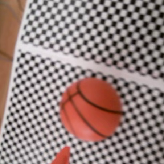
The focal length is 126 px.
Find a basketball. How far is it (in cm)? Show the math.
Location: (90, 109)
Edges: (91, 77), (91, 140)
Size in pixels = 140 - 77 = 63 px
Physical size ~ 5.5 cm
Distance from the camera = focal length * physical size / size in pixels = 126 * 5.5 / 63 = 11.0 cm
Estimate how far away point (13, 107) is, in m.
0.18
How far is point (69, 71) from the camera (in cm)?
16.0
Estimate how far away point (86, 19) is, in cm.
15.0
